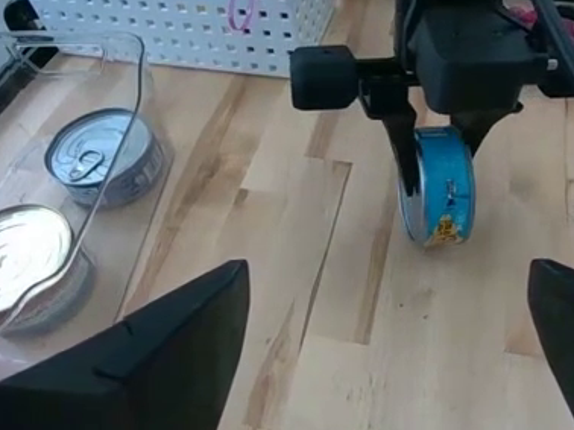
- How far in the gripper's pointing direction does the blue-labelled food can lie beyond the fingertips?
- 19.4 centimetres
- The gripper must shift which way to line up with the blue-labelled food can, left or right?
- right
